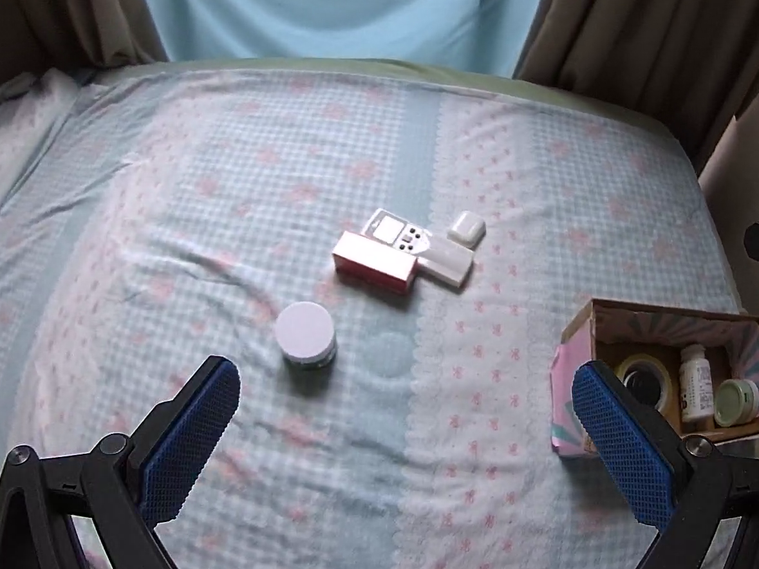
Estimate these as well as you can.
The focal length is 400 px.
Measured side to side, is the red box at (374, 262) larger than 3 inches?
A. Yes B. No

B

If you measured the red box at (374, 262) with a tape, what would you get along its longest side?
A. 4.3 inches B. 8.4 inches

A

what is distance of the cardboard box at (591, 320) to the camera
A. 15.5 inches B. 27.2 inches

A

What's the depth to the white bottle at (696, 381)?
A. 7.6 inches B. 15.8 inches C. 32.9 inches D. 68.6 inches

B

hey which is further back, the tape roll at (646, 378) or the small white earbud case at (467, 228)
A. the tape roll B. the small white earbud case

B

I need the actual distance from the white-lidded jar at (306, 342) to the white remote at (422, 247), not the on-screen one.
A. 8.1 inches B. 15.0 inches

A

